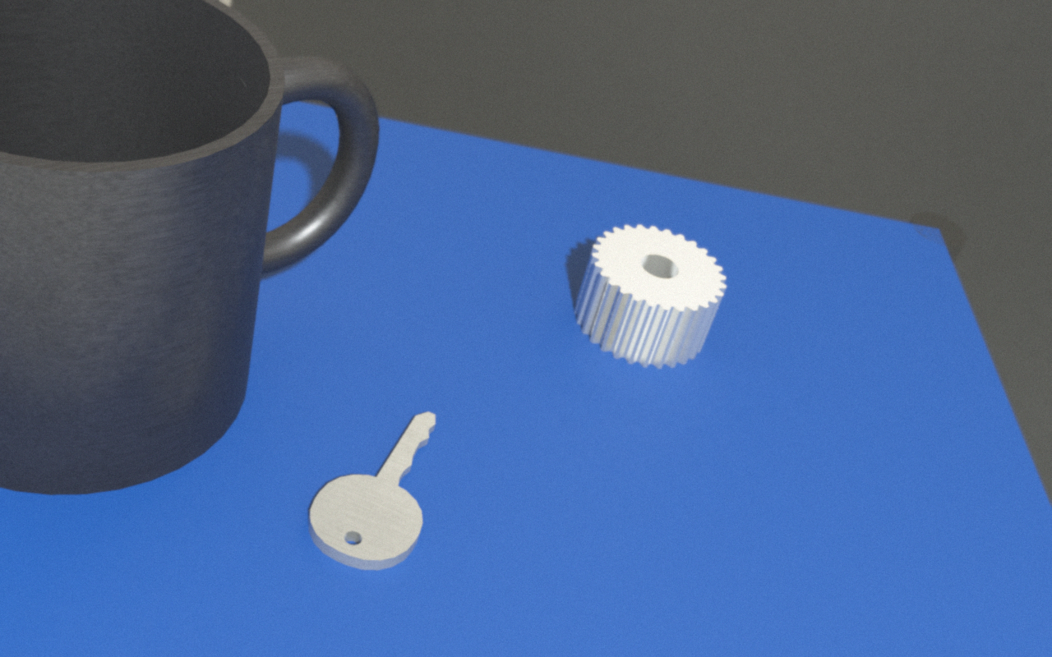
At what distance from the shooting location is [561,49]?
3.349 ft

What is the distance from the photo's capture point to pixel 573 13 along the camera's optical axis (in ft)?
3.281

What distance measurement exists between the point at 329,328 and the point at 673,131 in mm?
629

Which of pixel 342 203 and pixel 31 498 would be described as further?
pixel 342 203

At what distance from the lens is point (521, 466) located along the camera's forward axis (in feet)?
1.061

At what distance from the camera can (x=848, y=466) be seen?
0.351 metres

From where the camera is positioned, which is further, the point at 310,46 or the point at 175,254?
the point at 310,46

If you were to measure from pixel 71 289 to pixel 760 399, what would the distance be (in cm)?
19.0

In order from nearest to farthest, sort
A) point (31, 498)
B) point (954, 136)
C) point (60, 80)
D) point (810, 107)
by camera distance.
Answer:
point (31, 498), point (60, 80), point (954, 136), point (810, 107)

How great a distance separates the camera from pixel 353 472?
1.016 feet

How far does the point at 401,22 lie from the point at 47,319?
981 millimetres

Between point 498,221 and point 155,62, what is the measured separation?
12.6 centimetres

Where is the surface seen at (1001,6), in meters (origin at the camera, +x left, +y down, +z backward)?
(-0.255, -0.173, -0.712)

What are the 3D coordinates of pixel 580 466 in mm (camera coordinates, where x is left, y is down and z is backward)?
(-14, 34, -328)

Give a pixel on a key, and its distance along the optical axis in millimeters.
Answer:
[372,509], 298 millimeters

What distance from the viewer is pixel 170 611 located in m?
0.269

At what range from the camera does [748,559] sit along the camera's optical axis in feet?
1.039

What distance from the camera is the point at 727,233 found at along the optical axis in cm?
42.6
